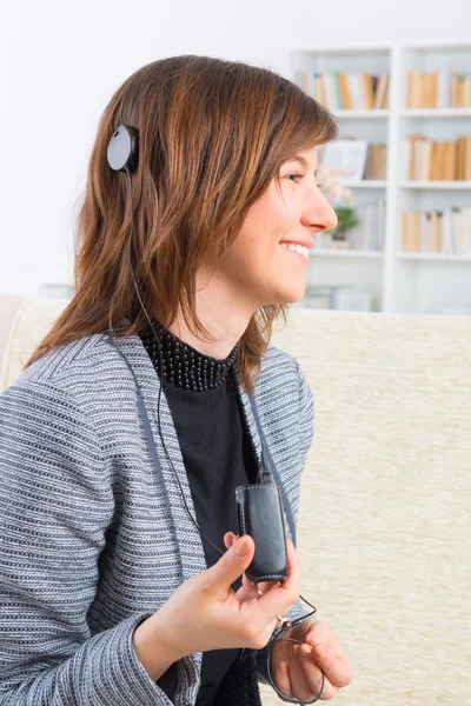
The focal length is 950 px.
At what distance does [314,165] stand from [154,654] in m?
0.57

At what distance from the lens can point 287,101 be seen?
1061 mm

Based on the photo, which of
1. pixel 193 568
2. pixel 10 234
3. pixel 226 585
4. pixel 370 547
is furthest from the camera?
pixel 10 234

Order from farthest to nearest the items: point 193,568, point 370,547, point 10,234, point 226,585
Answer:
point 10,234 → point 370,547 → point 193,568 → point 226,585

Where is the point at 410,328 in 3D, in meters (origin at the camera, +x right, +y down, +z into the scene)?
(0.25, -0.03, 1.37)

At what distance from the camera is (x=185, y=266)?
1037 millimetres

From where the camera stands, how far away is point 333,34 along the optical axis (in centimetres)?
625

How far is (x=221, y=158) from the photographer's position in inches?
40.0

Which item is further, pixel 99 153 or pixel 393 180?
pixel 393 180

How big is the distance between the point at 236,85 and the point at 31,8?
4932 mm

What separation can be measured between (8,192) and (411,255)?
2.37 meters

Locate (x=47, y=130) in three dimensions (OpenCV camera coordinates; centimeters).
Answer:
(-114, -135, 575)

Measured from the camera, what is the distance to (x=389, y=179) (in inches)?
221

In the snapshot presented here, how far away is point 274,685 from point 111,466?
33cm

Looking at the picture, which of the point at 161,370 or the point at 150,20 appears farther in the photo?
the point at 150,20

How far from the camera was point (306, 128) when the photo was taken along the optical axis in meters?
1.07

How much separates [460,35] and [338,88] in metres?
0.88

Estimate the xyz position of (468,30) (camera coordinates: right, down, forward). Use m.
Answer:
(1.44, -2.01, 5.89)

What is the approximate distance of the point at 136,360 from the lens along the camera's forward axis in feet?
3.42

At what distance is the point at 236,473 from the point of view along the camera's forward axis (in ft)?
3.73

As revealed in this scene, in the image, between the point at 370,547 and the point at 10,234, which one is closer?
the point at 370,547

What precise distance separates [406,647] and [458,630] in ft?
0.25

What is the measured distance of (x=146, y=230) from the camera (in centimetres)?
104
